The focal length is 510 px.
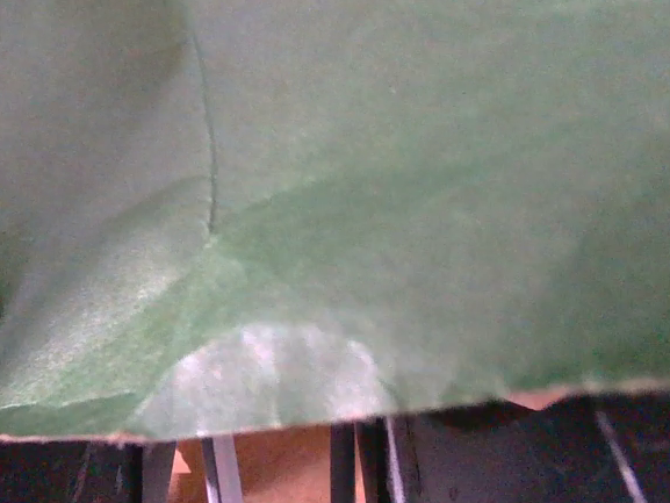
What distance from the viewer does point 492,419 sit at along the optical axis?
1.65 inches

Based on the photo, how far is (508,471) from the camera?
0.044 metres

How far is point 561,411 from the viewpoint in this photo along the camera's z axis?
36mm

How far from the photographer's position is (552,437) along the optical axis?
0.120 feet

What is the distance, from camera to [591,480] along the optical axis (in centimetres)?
3.3

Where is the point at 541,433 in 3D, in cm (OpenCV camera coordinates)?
(1.5, 1.3, 3.8)

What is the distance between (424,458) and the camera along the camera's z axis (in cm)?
5.9

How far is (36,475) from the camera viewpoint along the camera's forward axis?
5.1 centimetres

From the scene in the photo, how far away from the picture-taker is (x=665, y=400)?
36 millimetres

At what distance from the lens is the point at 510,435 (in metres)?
0.043
